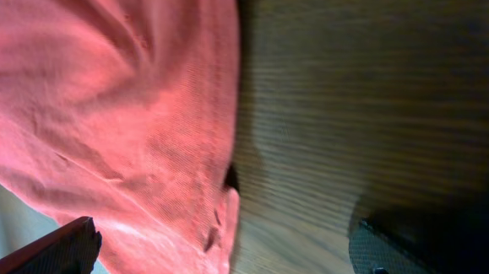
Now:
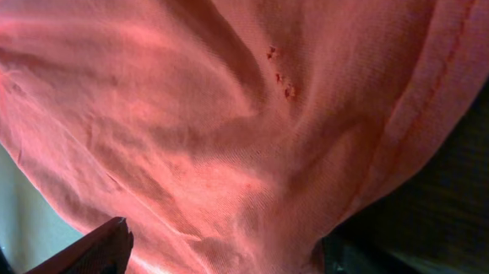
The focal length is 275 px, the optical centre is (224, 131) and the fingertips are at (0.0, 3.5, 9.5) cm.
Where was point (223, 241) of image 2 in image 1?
[137, 173]
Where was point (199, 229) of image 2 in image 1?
[120, 172]
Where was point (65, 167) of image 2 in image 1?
[27, 162]
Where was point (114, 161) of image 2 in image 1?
[55, 138]
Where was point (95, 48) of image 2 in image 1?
[26, 50]
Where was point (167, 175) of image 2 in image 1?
[91, 136]
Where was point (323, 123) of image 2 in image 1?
[166, 60]
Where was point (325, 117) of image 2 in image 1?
[166, 55]
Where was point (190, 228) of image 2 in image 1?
[113, 173]
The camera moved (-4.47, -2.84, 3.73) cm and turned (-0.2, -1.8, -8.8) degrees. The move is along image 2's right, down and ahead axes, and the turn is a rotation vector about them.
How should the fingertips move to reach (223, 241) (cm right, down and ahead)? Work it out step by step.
Match in image 1: (137, 173)
Lens distortion: small
Corrected for the turn = (137, 173) rotated by (0.2, 1.8, 8.8) degrees = (141, 159)
Shift in x = 141 - 223 = -82 px
Pixels from centre = 141 - 224 = -83 px
Depth = (focal length × move right - pixels from centre × move ahead) / shift = (275 × (-4.47) - (-83) × 3.73) / (-82) = (-1229.25 - (-309.59)) / (-82) = -919.66 / (-82) = 11.2 cm
Right of the camera = (x - centre x) × depth / focal length = (223 - 224) × 11.2 / 275 = 0.0 cm
Down from the camera = (y - centre y) × depth / focal length = (241 - 131) × 11.2 / 275 = 4.5 cm
Offset = (right, down, depth) - fingertips = (0.0, 4.5, 11.2) - (0.0, 3.5, 9.5) = (0.0, 1.0, 1.7) cm
Would the fingertips close on that exact spot? maybe
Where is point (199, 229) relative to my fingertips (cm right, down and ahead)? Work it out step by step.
Match in image 1: (120, 172)
Lens distortion: small
Corrected for the turn = (120, 172) rotated by (0.2, 1.8, 8.8) degrees = (125, 155)
Shift in x = 125 - 199 = -74 px
Pixels from centre = 125 - 224 = -99 px
Depth = (focal length × move right - pixels from centre × move ahead) / shift = (275 × (-4.47) - (-99) × 3.73) / (-74) = (-1229.25 - (-369.27)) / (-74) = -859.98 / (-74) = 11.6 cm
Right of the camera = (x - centre x) × depth / focal length = (199 - 224) × 11.6 / 275 = -1.1 cm
Down from the camera = (y - centre y) × depth / focal length = (229 - 131) × 11.6 / 275 = 4.1 cm
Offset = (right, down, depth) - fingertips = (-1.1, 4.1, 11.6) - (0.0, 3.5, 9.5) = (-1.1, 0.6, 2.1) cm
Would the fingertips close on that exact spot? no
